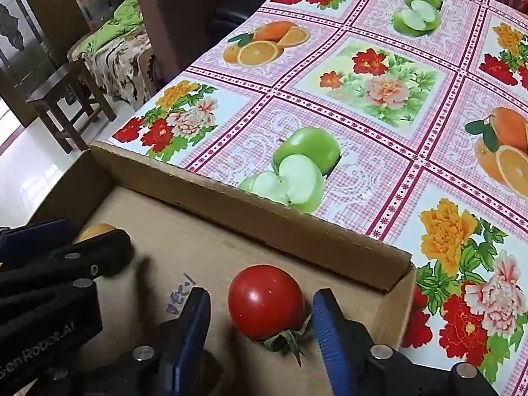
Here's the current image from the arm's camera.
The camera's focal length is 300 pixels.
Suppose you tipped the photo onto its side so its top edge faced right. Which of the red tomato at (266,302) or the orange at (260,52) would sit nearer the right edge? -> the orange
If you read the image row by row starting at the top edge, which of the orange at (260,52) or the red tomato at (266,302) comes up first? -> the orange
